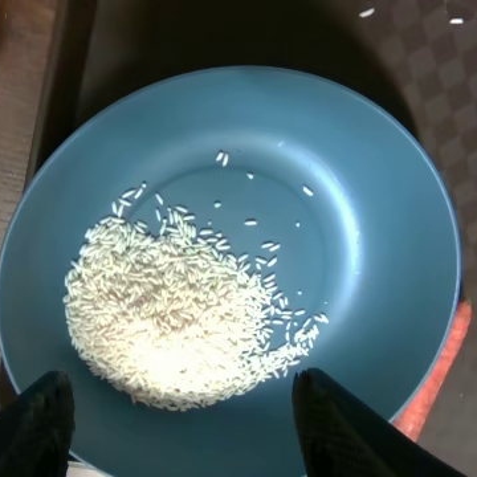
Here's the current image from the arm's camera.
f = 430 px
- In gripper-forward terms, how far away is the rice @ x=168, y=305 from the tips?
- 11.6 cm along the approach axis.
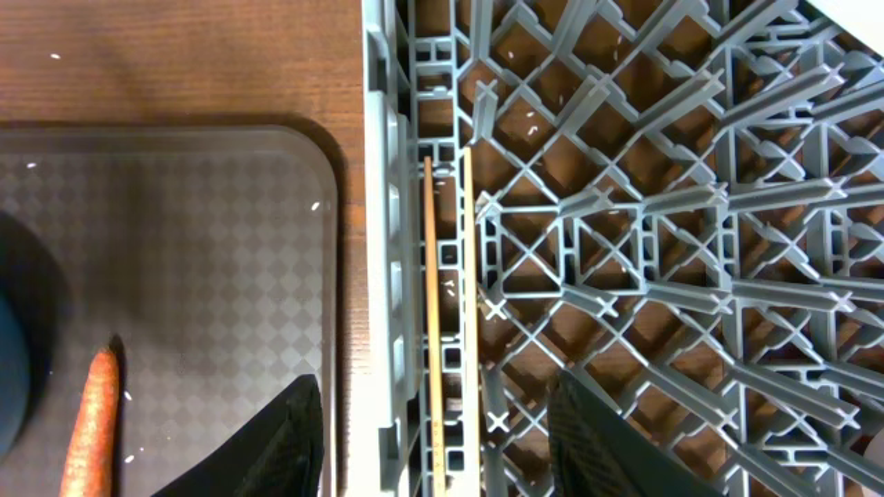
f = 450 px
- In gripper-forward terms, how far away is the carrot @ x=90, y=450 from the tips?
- 14.1 cm along the approach axis.
